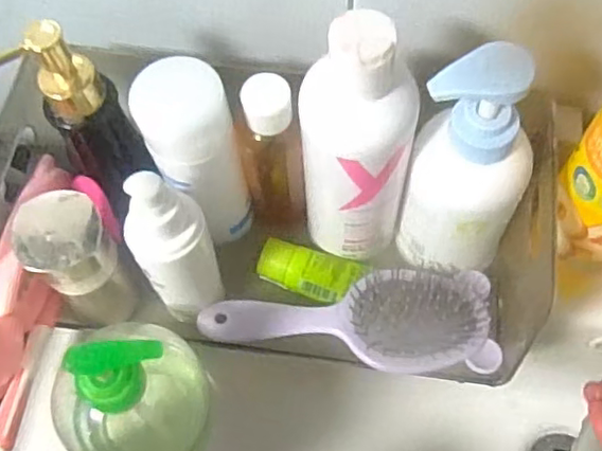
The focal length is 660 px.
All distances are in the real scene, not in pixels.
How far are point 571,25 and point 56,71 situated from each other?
27.6cm

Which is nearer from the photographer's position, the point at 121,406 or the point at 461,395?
the point at 121,406

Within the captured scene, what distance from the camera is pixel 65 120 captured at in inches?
14.46

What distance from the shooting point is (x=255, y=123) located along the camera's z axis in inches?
14.34

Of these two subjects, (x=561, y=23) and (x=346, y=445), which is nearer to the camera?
(x=561, y=23)

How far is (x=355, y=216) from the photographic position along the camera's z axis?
15.76 inches

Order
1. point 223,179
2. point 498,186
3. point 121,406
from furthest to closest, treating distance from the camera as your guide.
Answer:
point 223,179 > point 498,186 > point 121,406

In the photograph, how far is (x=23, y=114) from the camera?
40.4cm

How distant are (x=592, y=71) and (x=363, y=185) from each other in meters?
0.148

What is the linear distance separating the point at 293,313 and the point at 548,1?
0.767 feet

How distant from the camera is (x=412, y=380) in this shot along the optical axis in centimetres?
54.6

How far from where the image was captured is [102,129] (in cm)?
38.3

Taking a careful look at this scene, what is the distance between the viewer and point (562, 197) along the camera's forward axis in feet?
1.224

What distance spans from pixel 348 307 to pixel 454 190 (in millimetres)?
105

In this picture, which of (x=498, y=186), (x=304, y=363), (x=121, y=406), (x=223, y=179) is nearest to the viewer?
(x=121, y=406)

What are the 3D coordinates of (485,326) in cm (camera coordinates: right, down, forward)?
(11.6, 6.3, 41.3)

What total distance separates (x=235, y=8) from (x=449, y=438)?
0.371 metres

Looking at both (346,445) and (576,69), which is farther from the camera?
(346,445)

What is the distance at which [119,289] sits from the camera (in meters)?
0.424

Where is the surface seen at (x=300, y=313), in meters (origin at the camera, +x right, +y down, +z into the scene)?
(0.000, 0.056, 0.422)

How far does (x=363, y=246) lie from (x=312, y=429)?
15.8 cm

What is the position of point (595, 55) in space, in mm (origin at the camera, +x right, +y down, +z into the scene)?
(164, -95, 367)

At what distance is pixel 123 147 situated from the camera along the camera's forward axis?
1.297ft
